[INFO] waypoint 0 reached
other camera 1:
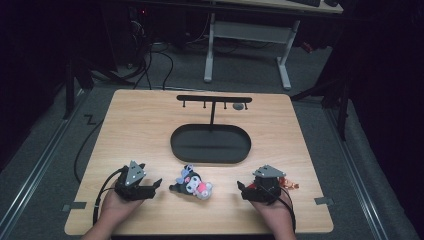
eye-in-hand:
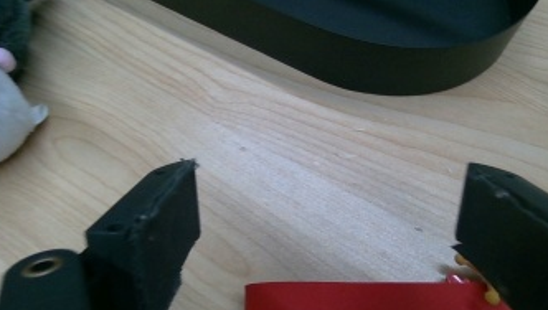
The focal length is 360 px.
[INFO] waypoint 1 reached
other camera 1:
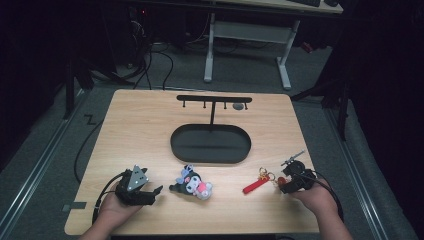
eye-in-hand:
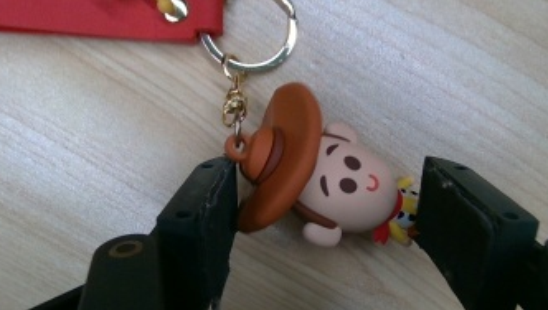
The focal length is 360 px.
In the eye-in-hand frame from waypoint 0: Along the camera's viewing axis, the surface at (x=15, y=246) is fourteen centimetres out.
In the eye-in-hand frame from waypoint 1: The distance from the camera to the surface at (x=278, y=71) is eleven centimetres.
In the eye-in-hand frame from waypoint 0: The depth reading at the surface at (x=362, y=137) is sixteen centimetres.
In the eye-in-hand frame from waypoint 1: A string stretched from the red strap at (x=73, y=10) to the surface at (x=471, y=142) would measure thirteen centimetres.
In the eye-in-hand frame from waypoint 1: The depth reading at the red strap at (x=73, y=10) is ten centimetres.
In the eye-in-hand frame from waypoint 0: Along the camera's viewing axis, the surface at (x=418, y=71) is sixteen centimetres out.
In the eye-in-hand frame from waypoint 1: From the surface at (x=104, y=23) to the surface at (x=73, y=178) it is five centimetres.
